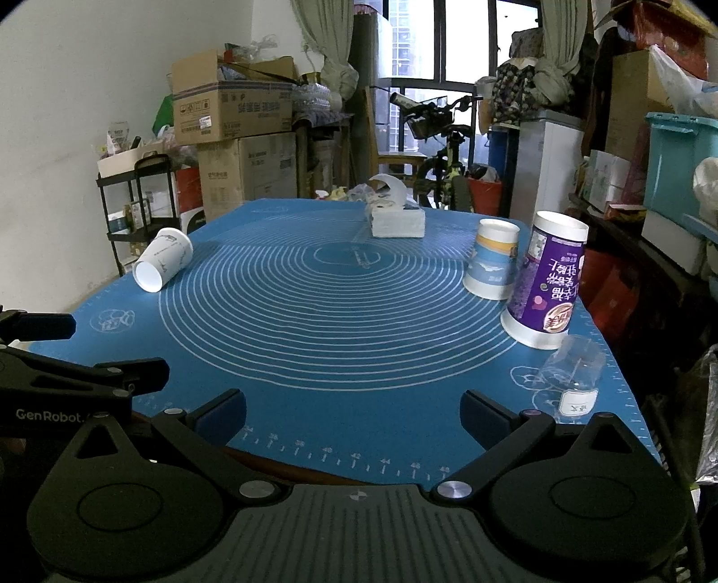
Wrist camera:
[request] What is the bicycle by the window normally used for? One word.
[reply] Riding
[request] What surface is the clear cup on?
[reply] A blue mat with white markings
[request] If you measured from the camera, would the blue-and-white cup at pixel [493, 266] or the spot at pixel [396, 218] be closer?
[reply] The blue-and-white cup is nearer.
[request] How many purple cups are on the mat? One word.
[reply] One
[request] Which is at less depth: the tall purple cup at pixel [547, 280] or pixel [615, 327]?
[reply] Should be the tall purple cup at pixel [547, 280].
